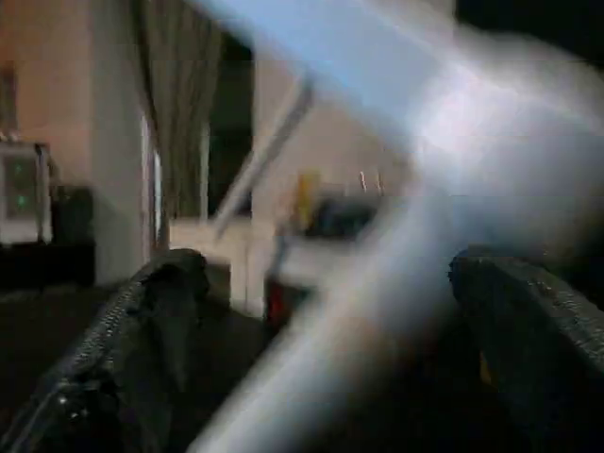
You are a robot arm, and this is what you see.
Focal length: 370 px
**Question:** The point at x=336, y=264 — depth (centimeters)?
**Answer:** 68.7

